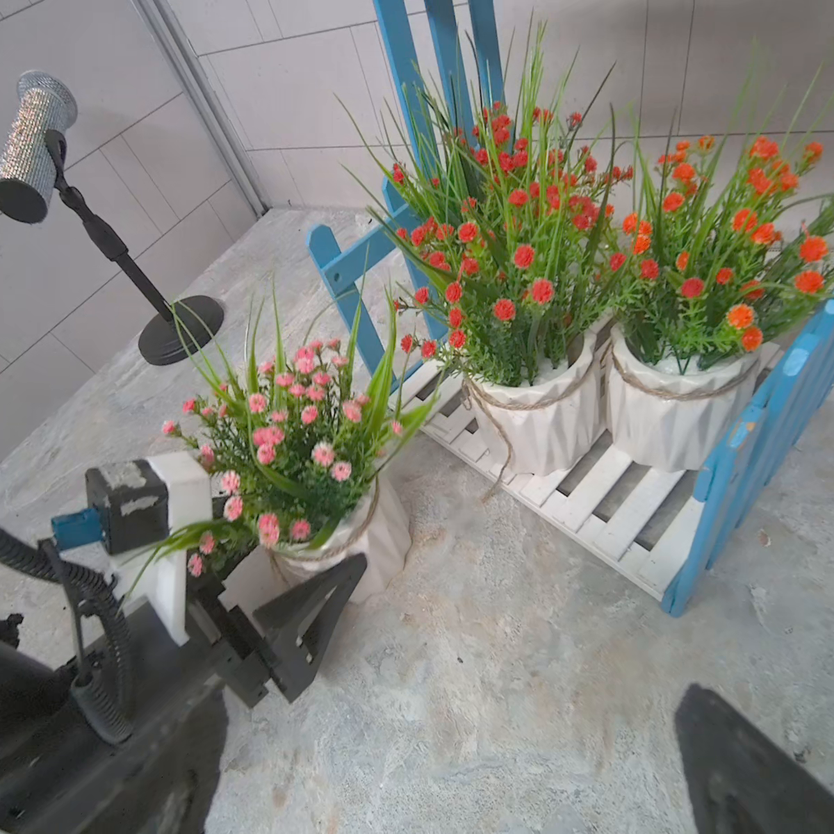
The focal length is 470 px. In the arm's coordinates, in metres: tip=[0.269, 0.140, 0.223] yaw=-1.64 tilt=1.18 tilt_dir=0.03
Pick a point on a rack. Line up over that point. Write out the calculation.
Rack: pixel (604, 505)
Where the gripper would land: (551, 801)
Error right in the image ≈ 0.058 m
Error up in the image ≈ 0.154 m
Image right, in the arm's axes = (cos(yaw), sin(yaw)) = (cos(-1.64), sin(-1.64)) = (-0.069, -0.998)
Image up, in the arm's axes = (-sin(yaw), cos(yaw)) = (0.998, -0.069)
Move = error right * image right + error up * image up = 0.058 * (-0.069, -0.998) + 0.154 * (0.998, -0.069) = (0.150, -0.069) m
New position = tip + move = (0.269, 0.140) + (0.150, -0.069) = (0.419, 0.071) m
Length of the move = sqrt(0.150^2 + (-0.069)^2) = 0.165 m
Lined up before moving (within 0.02 m)? 0.165 >= 0.02, so no
